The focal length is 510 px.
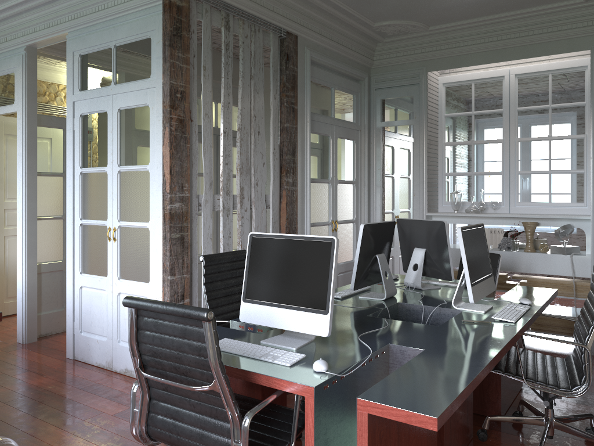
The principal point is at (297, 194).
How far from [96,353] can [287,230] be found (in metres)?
1.84

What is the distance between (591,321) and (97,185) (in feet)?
11.7

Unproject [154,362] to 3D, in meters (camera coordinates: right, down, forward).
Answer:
(-0.53, 0.62, 1.90)

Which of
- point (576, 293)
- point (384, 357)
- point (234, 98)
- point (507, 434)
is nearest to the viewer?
point (384, 357)

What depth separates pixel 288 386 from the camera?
1.83m

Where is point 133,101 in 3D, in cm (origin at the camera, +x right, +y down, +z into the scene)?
(-125, -70, 391)

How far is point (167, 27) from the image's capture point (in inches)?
130

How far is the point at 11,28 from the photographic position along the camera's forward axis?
15.7ft

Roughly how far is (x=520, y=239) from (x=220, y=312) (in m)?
6.60

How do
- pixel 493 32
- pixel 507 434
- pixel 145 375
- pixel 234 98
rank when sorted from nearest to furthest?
pixel 145 375
pixel 507 434
pixel 493 32
pixel 234 98

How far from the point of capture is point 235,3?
376 cm

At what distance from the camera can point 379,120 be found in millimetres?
5610

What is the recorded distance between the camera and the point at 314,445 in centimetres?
177

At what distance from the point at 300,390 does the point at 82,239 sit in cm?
311

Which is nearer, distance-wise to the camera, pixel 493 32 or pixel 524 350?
pixel 524 350

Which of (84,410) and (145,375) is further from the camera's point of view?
(84,410)

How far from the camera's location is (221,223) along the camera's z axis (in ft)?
12.3

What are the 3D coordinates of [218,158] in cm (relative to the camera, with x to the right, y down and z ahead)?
(-90, -41, 593)

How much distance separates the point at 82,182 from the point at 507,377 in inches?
140

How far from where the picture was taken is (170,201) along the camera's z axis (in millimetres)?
3295

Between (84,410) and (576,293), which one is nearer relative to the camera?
(84,410)

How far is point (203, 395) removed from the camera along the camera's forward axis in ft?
5.95

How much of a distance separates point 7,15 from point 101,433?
11.9ft
